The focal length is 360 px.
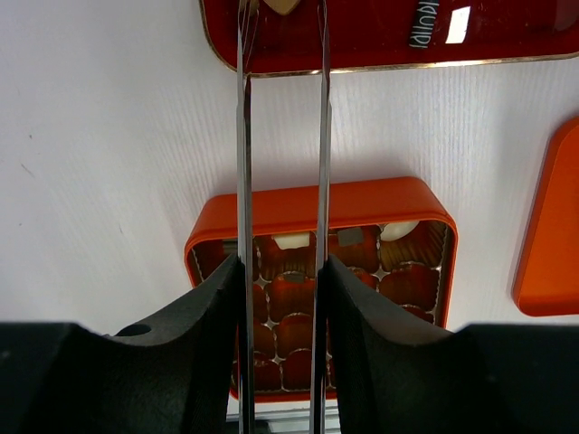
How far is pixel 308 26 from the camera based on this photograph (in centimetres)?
21.6

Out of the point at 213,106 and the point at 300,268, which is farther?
the point at 300,268

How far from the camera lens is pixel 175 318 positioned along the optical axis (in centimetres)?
8.1

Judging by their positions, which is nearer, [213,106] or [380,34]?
[380,34]

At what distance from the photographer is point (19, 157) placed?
0.266m

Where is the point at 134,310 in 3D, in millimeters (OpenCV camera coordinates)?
(-153, 90, 345)

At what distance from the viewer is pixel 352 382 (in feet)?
0.256

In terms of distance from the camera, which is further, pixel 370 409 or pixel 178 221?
pixel 178 221

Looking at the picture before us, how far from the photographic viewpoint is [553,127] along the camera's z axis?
24.6 cm

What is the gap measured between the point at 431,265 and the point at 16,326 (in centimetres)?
25.1

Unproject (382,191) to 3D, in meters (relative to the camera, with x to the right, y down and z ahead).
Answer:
(0.065, -0.020, 0.252)

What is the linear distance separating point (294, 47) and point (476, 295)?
0.875 ft

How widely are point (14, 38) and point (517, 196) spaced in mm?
370

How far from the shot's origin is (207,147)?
0.852 ft

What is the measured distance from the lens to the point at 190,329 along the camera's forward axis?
71 mm

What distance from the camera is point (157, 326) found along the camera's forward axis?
7.4cm

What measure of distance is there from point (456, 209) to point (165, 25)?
0.246m
